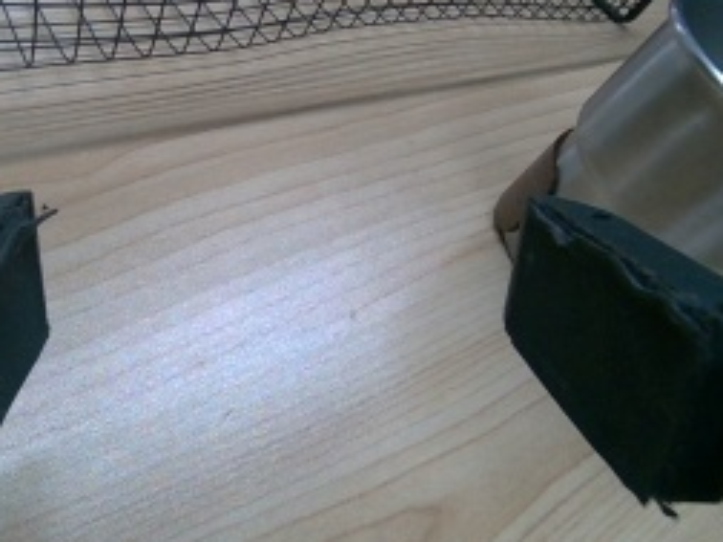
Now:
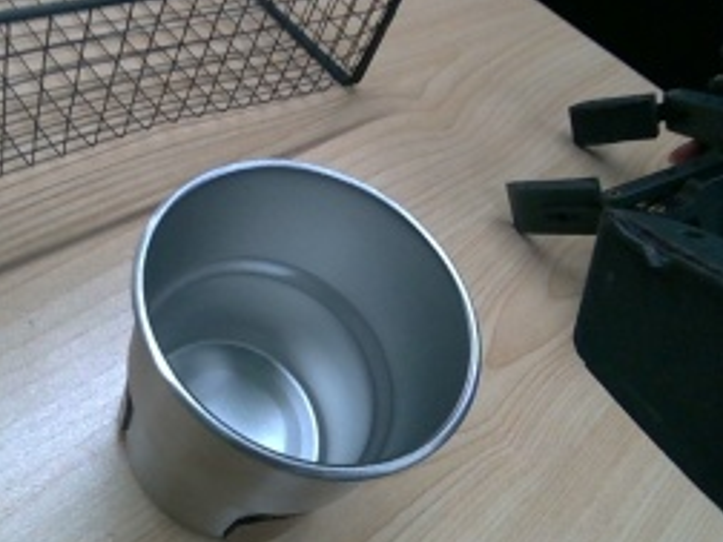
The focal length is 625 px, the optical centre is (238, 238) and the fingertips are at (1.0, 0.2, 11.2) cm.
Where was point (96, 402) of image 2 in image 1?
[473, 209]
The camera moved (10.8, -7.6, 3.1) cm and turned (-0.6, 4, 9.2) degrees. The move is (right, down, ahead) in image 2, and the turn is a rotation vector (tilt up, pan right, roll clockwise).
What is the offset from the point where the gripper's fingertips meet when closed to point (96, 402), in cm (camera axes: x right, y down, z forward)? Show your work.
Same point in image 1: (473, 209)
Lens distortion: small
With the camera's turn undone = (473, 209) rotated by (0.6, -4, -9.2) degrees = (417, 170)
Parallax in x = 417 - 96 = 321 px
Pixels from centre = 417 - 238 = 179 px
Depth = (focal length * move right - pixels from centre * move ahead) / parallax = (625 * 10.8 - 179 * 3.1) / 321 = (6750 - 554.9) / 321 = 6195.1 / 321 = 19.3 cm
Right of the camera = (x - centre x) * depth / focal length = (96 - 238) * 19.3 / 625 = -4.4 cm
Down from the camera = (y - centre y) * depth / focal length = (402 - 238) * 19.3 / 625 = 5.1 cm
From the fingertips = (right, down, depth) - fingertips = (-4.4, 5.1, 19.3) - (1.0, 0.2, 11.2) = (-5.4, 4.9, 8.1) cm
Between the fingers? no
